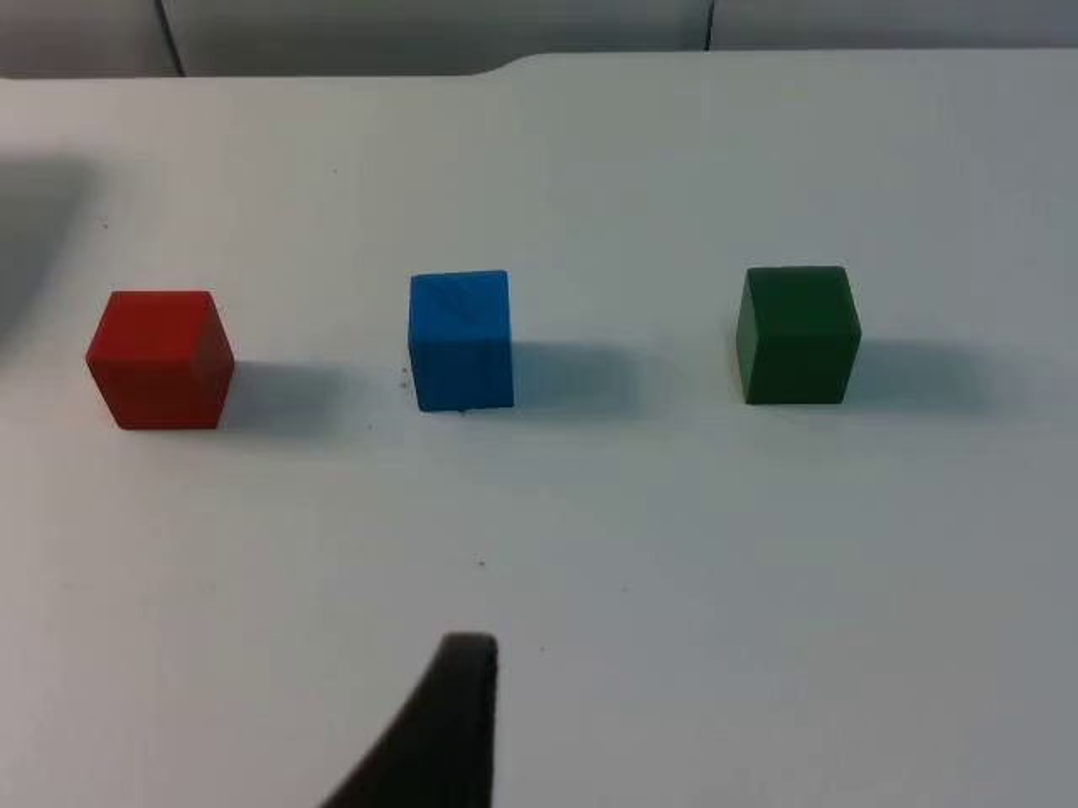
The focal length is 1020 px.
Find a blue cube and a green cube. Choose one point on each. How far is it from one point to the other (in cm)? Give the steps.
Blue cube: at (462, 339), depth ≈ 49.2 cm
Green cube: at (797, 332), depth ≈ 49.0 cm
Offset across the image ≈ 16.0 cm
Depth offset = 49.2 − 49.0 = 0.2 cm
Distance = √(offset across the image² + depth offset²) = √(16.0² + 0.2²) = 16.0 cm
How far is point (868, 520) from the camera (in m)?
0.478
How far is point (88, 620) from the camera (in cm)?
45.5
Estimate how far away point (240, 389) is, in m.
0.545
